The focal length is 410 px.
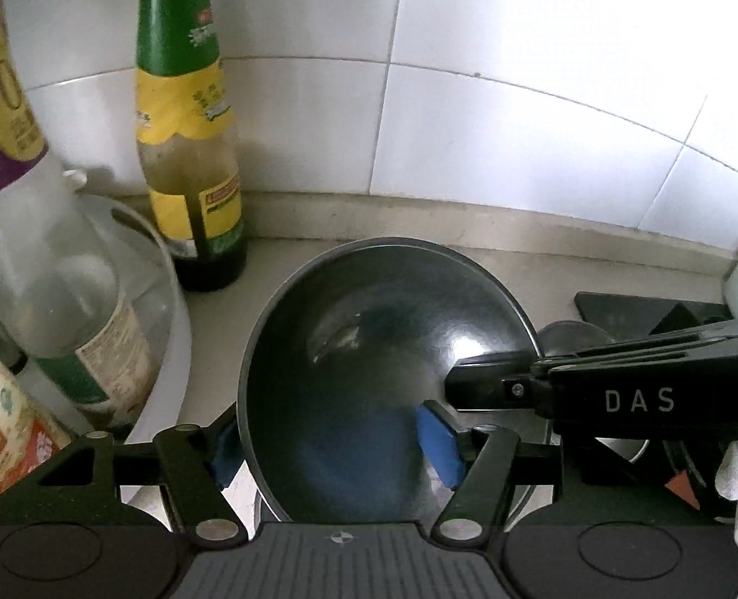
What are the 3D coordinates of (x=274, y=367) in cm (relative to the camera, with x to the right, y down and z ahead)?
(-3.0, 2.2, 12.9)

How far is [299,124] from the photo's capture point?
11.74 inches

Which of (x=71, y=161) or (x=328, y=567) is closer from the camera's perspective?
(x=328, y=567)

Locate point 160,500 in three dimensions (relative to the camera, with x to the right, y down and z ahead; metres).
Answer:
(-0.123, 0.119, 0.201)

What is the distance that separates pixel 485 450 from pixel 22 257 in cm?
16.1

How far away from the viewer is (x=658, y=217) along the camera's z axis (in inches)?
15.60

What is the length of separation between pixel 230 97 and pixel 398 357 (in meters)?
0.237

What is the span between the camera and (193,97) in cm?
19.7

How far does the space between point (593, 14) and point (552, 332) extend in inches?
9.97

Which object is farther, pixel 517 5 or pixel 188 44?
pixel 517 5

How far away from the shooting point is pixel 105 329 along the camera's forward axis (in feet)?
0.499

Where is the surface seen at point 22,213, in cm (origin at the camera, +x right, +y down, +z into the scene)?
(-11.6, -3.1, 10.0)

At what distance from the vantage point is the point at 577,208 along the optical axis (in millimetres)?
383

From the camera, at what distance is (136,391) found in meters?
0.189

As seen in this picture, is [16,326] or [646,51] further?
[646,51]

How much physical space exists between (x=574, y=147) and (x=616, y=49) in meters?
0.105

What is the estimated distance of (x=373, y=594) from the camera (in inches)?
1.74

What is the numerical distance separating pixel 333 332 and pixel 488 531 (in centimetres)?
10.0

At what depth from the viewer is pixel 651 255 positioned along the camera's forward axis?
0.423m

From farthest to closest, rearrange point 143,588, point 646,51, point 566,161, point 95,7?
1. point 566,161
2. point 646,51
3. point 95,7
4. point 143,588

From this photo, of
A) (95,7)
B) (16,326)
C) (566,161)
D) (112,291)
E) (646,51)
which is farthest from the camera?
(566,161)

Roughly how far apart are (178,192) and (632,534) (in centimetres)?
27.3

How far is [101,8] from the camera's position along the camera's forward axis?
7.55 inches
